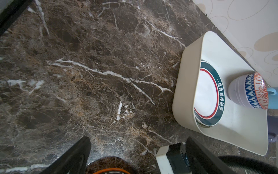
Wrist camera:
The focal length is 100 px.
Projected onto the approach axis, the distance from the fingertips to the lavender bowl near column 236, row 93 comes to 23.4 centimetres.
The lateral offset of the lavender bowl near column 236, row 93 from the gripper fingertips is 35.2 centimetres right.
